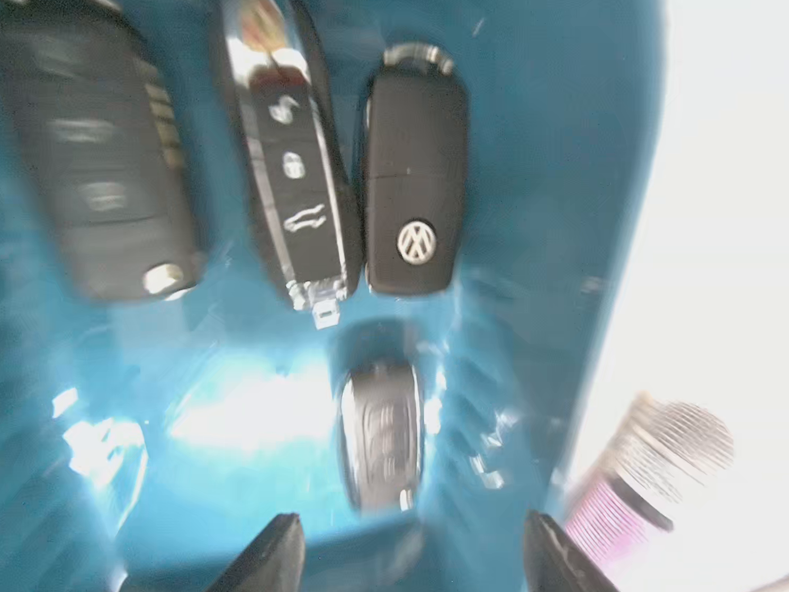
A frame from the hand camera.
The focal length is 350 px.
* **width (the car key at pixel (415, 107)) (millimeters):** 29
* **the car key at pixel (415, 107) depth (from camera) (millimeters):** 95
